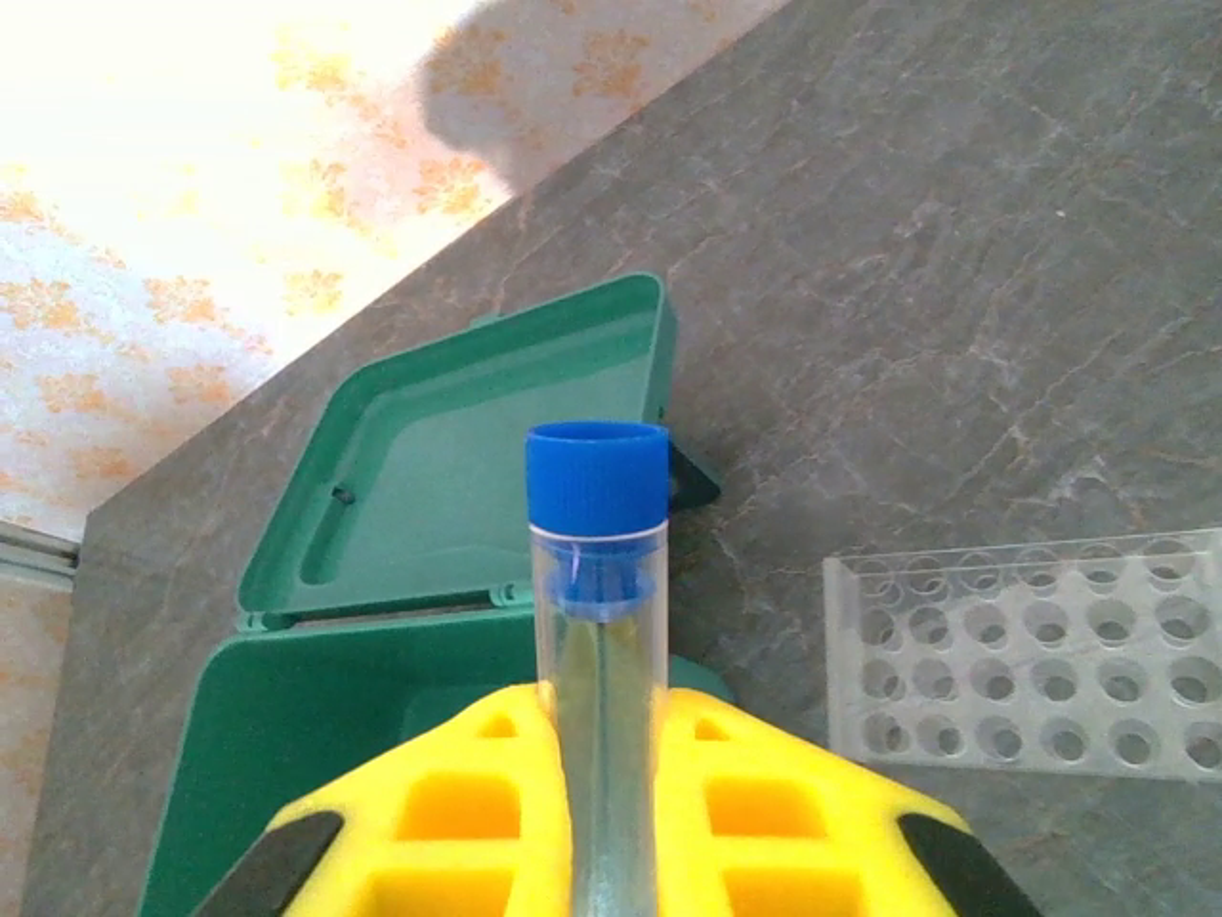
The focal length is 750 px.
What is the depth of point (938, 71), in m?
0.403
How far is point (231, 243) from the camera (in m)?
0.537
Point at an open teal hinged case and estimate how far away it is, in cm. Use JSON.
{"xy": [287, 719], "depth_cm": 36.0}
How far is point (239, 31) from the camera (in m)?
0.430
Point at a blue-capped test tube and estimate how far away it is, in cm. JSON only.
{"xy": [598, 574], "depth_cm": 8.1}
